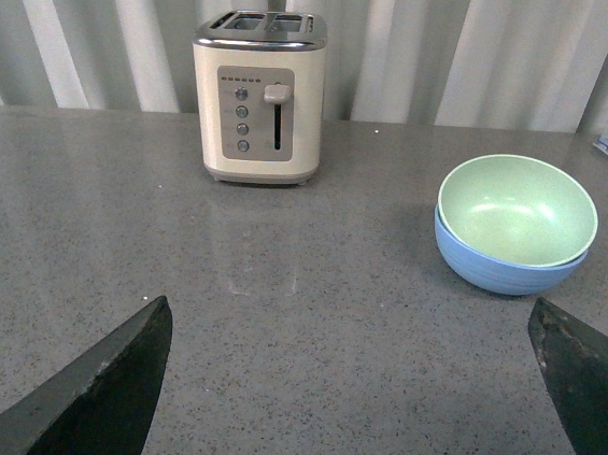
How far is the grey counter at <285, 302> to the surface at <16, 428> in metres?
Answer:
~0.319 metres.
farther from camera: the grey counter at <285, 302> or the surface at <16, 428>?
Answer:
The grey counter at <285, 302>.
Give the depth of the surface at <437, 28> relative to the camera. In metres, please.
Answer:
~0.700 metres.
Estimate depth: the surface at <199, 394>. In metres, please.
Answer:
~0.297 metres.
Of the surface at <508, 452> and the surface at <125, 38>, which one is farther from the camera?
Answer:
The surface at <125, 38>.
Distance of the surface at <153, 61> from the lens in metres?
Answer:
~0.729 metres.
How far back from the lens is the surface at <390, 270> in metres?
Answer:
~0.420 metres.
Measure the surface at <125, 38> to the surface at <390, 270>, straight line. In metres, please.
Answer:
~0.607 metres.
